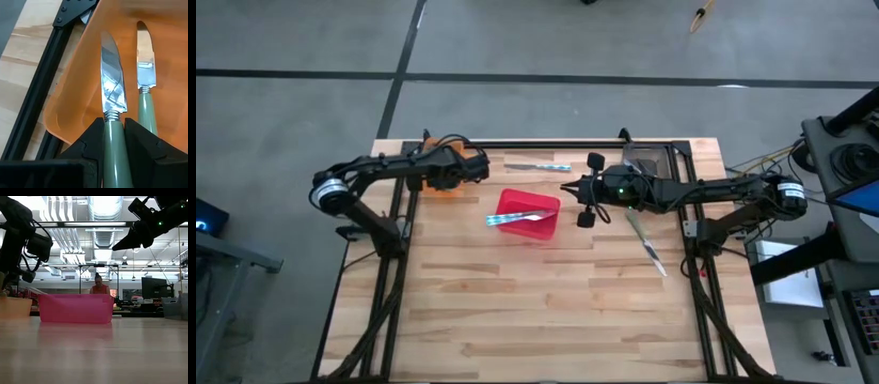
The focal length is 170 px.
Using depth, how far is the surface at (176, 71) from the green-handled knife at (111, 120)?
approx. 139mm
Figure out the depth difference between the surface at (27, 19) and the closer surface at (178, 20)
approx. 119mm
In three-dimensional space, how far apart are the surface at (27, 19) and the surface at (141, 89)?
approx. 271mm
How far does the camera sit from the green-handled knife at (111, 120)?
approx. 95mm
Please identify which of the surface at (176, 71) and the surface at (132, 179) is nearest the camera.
the surface at (132, 179)
